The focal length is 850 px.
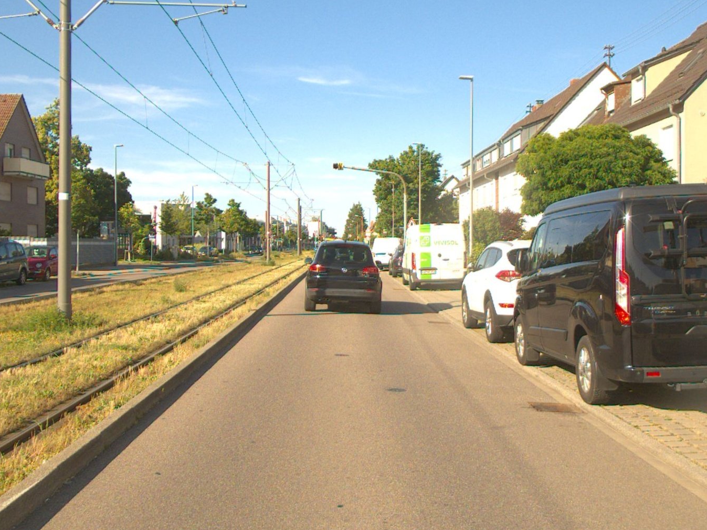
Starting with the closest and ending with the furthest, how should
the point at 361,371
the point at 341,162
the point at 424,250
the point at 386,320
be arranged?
the point at 361,371 < the point at 386,320 < the point at 424,250 < the point at 341,162

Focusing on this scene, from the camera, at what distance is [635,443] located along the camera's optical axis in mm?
6990

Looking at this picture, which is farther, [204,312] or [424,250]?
[424,250]

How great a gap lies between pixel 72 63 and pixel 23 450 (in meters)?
10.9

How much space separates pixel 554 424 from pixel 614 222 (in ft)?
6.61

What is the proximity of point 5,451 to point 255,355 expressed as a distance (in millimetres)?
5482

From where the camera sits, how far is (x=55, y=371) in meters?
10.1

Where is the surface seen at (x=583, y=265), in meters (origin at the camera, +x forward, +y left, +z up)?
(8.83, -2.40, -0.01)

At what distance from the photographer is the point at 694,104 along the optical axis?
29.3 meters

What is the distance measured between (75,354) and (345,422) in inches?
225

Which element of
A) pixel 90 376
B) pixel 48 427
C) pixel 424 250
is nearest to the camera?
pixel 48 427

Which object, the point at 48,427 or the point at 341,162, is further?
the point at 341,162

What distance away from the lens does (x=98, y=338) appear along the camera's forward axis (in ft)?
45.4

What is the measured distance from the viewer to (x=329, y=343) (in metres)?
13.6

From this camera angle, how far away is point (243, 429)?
7161 mm

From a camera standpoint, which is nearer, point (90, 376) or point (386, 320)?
point (90, 376)

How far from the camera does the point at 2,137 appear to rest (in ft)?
192

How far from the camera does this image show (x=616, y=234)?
802 cm

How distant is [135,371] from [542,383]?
4823mm

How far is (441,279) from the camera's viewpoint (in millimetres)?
29565

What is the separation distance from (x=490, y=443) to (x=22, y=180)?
61.3 metres

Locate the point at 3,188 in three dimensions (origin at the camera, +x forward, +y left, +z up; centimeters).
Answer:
(5930, 2454, 514)

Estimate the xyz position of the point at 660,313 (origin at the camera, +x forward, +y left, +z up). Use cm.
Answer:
(770, -278, -42)
